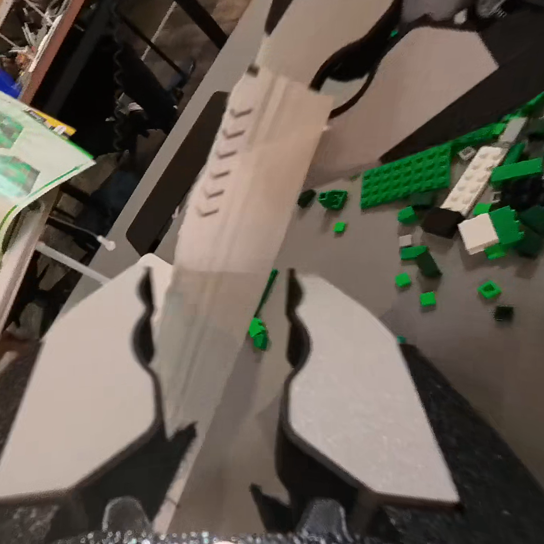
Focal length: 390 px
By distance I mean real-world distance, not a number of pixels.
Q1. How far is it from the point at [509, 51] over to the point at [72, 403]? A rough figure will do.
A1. Roughly 152 mm in a straight line.

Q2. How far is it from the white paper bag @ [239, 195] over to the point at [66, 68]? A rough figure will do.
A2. Roughly 1714 mm in a straight line.

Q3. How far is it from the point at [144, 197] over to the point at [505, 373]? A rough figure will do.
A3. Roughly 532 mm in a straight line.

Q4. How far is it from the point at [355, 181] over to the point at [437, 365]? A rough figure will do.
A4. Roughly 166 mm in a straight line.

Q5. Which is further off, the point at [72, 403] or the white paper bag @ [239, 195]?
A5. Looks like the white paper bag @ [239, 195].

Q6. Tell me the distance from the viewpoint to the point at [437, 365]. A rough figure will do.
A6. Approximately 241 mm.

